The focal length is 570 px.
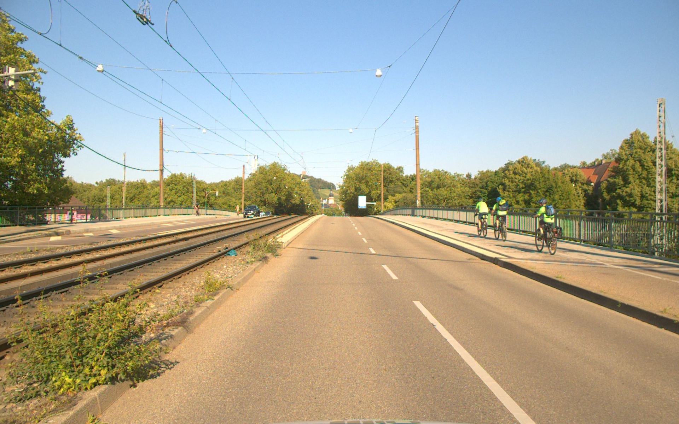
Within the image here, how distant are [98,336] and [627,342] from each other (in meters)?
5.80

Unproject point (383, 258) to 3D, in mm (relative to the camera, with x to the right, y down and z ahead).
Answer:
(1166, 1451, 17407)

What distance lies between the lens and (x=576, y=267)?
13.7 meters

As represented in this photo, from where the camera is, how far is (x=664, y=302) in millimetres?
8864

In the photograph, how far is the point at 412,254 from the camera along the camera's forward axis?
61.2 feet

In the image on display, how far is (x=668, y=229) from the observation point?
1585 cm

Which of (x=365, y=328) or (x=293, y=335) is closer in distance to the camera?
(x=293, y=335)

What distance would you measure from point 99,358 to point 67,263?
10.3 metres

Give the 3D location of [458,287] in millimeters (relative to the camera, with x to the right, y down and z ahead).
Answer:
(2232, 1493, 11282)

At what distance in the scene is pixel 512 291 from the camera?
1097cm

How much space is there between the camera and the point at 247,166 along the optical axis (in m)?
68.5

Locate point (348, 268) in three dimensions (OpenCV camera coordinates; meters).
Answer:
(0.08, 1.45, 14.59)

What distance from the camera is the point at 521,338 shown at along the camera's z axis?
7.02 m

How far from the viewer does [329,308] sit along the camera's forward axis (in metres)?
8.79

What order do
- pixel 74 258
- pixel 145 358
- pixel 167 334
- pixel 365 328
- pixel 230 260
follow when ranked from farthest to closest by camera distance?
pixel 74 258, pixel 230 260, pixel 365 328, pixel 167 334, pixel 145 358

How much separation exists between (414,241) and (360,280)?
1306cm

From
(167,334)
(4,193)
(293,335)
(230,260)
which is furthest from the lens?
(4,193)

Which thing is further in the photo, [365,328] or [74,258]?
[74,258]

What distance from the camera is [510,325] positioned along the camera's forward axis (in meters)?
7.74

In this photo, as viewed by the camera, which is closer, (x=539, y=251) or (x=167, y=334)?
(x=167, y=334)

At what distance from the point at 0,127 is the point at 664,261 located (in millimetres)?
36428

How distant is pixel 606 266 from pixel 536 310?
597 cm

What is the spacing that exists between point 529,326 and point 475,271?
6.69 m
